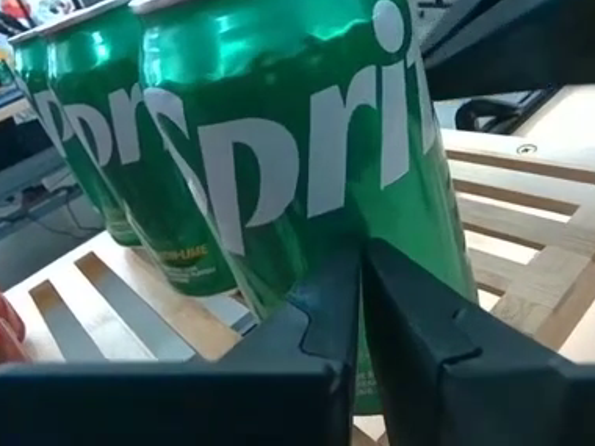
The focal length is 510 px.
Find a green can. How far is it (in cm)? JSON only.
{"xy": [35, 55], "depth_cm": 22.1}
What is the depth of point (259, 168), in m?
0.104
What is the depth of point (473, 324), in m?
0.067
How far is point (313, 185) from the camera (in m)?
0.105
